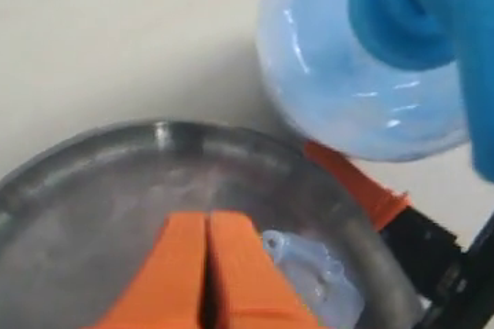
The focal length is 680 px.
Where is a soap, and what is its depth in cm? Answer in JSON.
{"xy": [318, 277], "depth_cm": 35.8}
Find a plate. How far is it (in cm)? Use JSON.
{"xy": [41, 256], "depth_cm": 35.4}
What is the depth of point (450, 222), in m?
0.38
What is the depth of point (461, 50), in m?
0.11
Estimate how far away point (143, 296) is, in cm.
8.7
